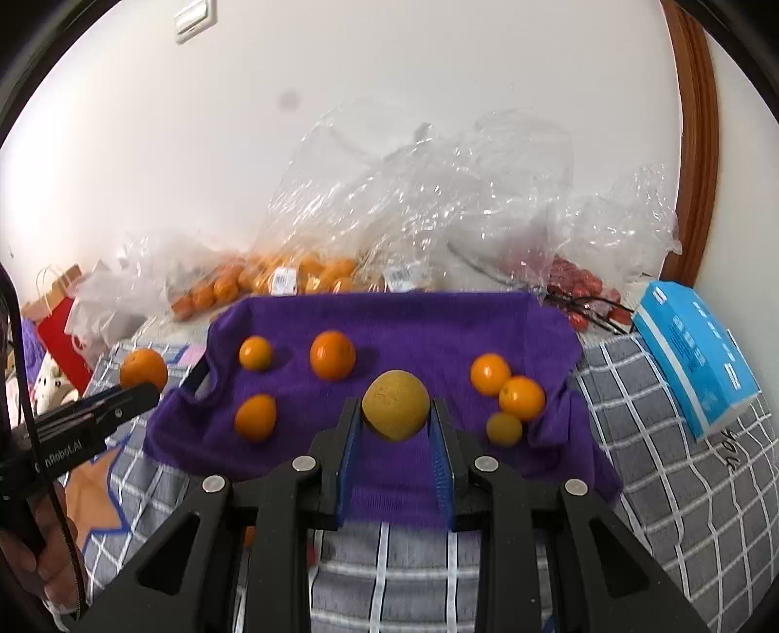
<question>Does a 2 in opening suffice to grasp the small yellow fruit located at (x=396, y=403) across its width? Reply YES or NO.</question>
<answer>YES</answer>
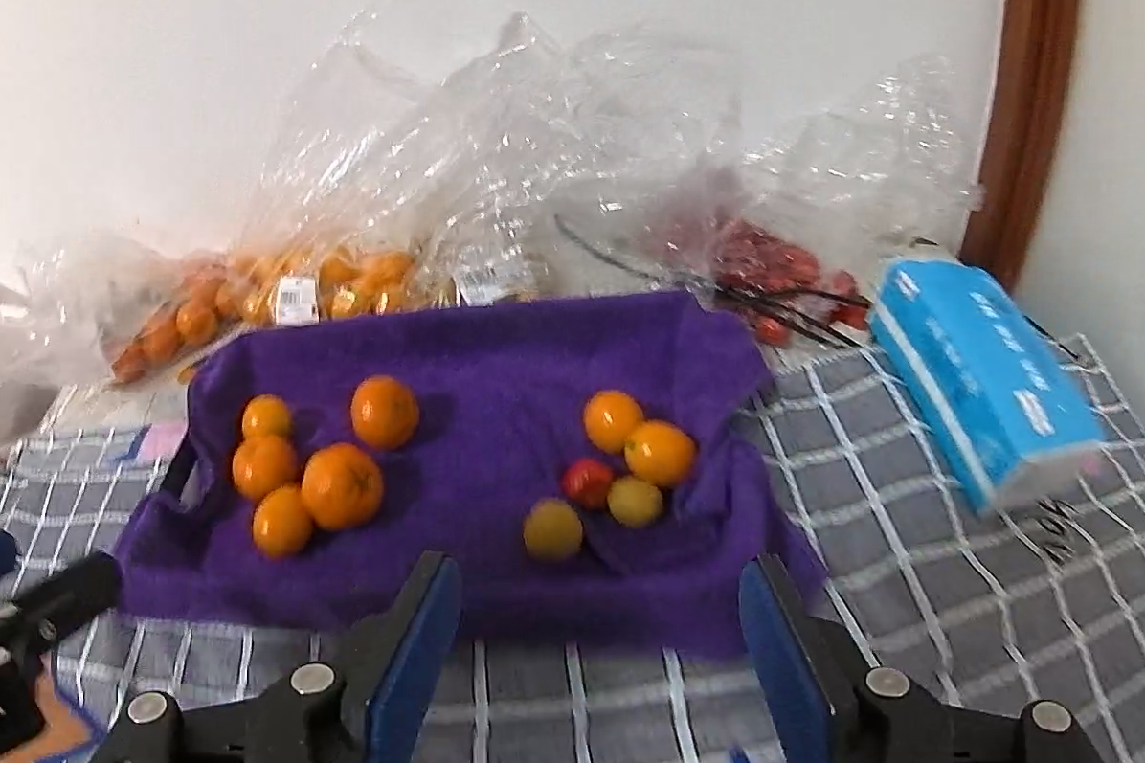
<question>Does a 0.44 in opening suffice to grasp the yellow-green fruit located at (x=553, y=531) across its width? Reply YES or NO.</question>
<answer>NO</answer>
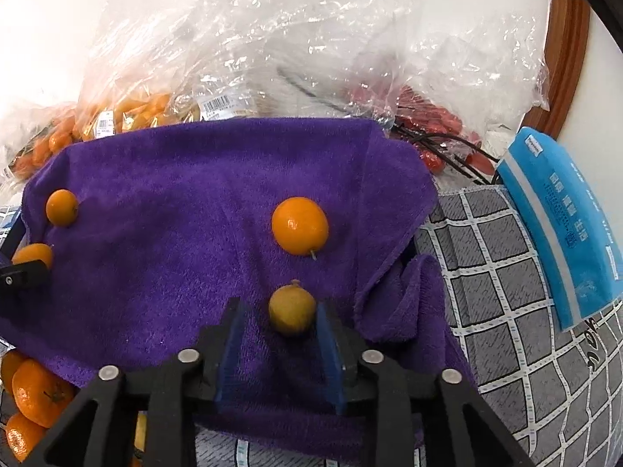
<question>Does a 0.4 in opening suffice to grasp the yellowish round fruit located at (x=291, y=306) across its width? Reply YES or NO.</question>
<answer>NO</answer>
